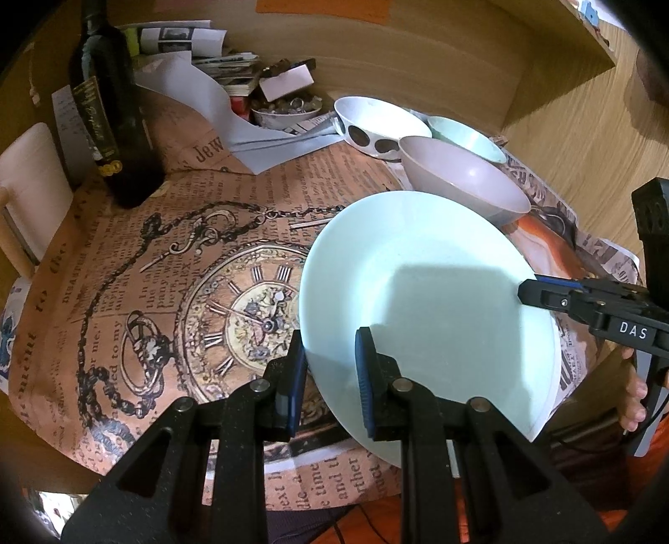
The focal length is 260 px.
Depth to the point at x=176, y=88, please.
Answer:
Estimated at 0.19 m.
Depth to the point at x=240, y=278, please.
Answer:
Estimated at 0.17 m.
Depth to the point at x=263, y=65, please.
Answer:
Estimated at 0.30 m.
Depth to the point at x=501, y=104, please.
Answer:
Estimated at 0.38 m.
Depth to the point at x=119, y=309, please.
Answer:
Estimated at 0.14 m.
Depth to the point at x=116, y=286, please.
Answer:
Estimated at 0.15 m.
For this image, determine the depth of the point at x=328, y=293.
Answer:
Estimated at 0.13 m.
